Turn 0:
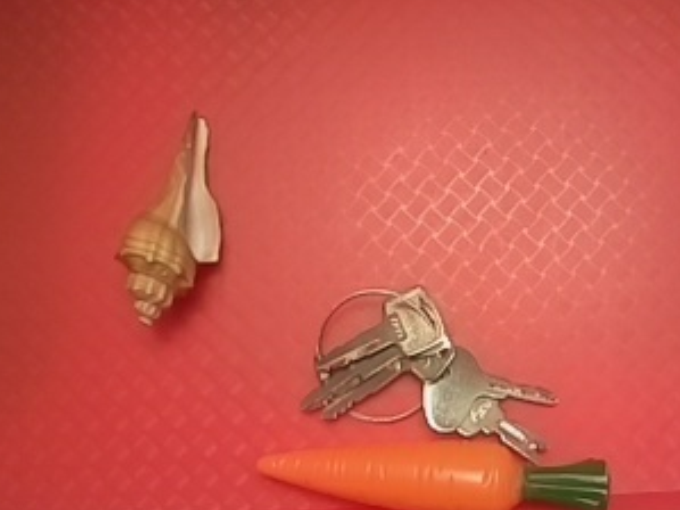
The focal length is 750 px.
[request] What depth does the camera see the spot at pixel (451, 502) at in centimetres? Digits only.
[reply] 25.7
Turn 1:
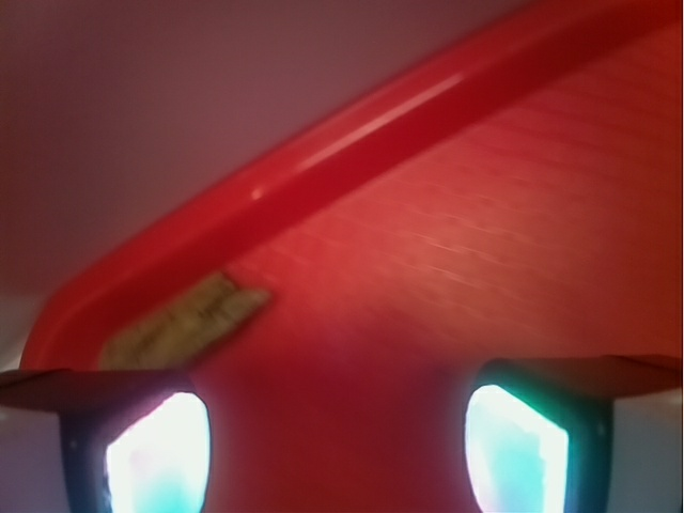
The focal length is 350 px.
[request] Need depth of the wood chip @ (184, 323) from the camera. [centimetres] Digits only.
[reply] 11.1
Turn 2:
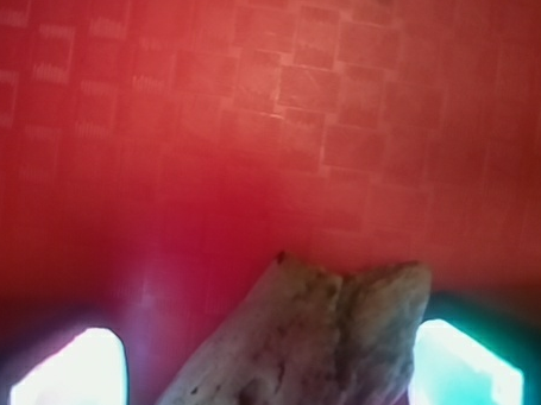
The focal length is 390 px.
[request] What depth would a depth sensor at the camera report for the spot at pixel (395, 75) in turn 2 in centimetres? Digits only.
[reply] 8.3
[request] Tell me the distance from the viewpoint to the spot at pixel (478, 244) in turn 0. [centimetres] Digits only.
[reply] 28.9
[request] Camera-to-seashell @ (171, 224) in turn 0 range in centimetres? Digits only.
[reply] 28.4
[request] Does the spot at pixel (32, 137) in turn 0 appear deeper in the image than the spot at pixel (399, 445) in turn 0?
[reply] yes
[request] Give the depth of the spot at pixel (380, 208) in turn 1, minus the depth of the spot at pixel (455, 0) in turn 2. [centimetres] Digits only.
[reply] 2.5
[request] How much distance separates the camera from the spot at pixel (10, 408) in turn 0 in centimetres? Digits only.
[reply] 30.2
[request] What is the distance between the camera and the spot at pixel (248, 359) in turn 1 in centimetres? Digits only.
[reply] 10.8
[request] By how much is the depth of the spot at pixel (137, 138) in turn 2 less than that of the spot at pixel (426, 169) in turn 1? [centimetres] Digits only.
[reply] 2.5
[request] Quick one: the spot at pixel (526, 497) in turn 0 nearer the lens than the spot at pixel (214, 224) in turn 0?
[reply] yes
